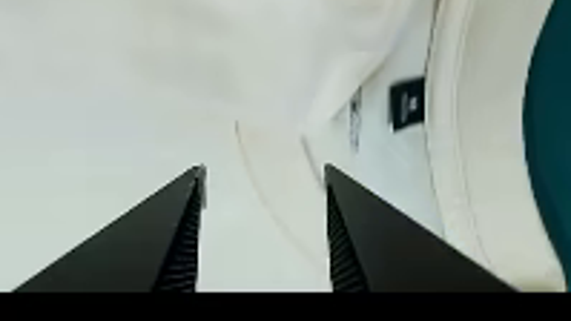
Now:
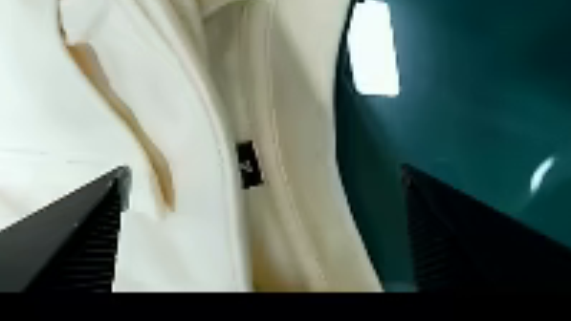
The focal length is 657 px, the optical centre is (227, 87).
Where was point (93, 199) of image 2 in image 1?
on the gripper
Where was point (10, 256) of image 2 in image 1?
on the gripper
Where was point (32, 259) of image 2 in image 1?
on the gripper
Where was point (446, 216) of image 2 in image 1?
on the gripper
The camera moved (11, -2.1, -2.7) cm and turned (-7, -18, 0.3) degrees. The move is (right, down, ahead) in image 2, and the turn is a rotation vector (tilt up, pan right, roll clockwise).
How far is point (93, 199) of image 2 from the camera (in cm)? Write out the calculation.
In image 1: it moves with the camera, so can't triangulate
Estimated depth: about 14.4 cm
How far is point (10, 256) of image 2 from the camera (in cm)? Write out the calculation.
In image 1: it moves with the camera, so can't triangulate
Estimated depth: about 11.5 cm
